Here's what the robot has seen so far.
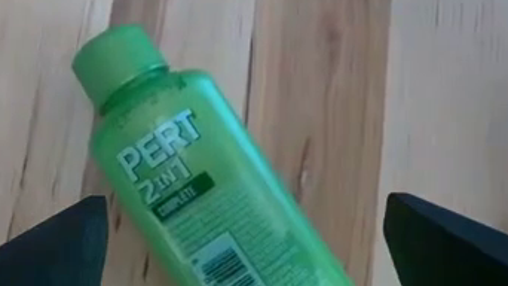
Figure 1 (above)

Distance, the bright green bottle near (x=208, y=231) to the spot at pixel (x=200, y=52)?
The distance is about 0.057m.

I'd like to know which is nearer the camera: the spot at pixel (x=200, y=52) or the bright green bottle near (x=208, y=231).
The bright green bottle near (x=208, y=231) is nearer.

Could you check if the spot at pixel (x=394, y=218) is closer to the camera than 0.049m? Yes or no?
No

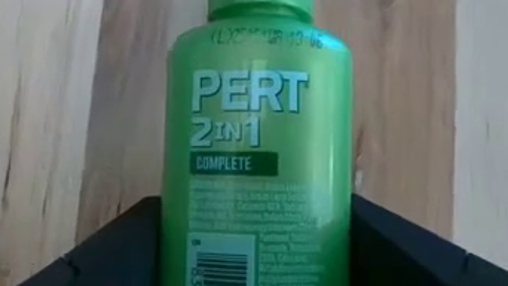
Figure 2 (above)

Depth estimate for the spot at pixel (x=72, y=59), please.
I'd say 0.108m.

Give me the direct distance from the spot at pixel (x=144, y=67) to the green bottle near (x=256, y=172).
Best guess: 0.043m.

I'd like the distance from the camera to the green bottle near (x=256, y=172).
Roughly 0.085m.

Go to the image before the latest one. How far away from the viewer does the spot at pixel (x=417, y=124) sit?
Roughly 0.152m.

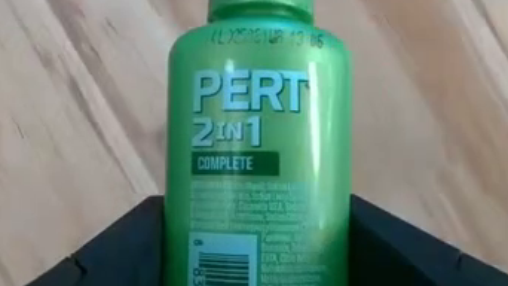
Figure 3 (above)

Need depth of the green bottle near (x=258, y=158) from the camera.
Estimated at 0.084m.

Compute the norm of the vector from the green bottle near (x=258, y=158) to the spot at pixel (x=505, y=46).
Just about 0.197m.

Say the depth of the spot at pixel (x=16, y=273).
0.231m, roughly.

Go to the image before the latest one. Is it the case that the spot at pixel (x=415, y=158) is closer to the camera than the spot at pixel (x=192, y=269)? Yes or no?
No

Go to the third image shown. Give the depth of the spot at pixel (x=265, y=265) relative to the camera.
It's roughly 0.082m from the lens.

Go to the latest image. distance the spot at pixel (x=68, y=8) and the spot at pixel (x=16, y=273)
approx 0.134m

